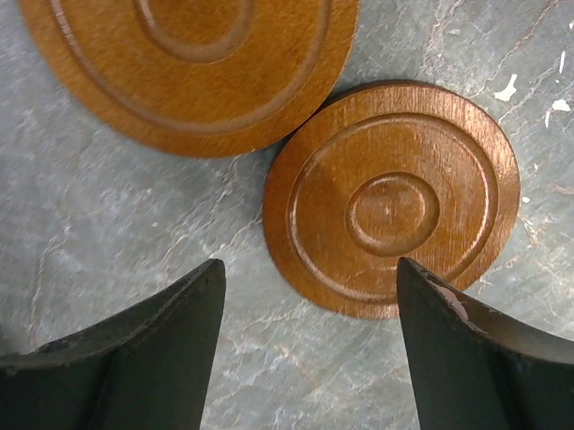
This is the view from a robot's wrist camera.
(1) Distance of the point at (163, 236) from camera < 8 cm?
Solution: no
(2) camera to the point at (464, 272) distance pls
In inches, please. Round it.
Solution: 7 in
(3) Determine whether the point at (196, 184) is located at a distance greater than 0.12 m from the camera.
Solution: yes
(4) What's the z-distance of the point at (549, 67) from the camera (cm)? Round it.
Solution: 15 cm
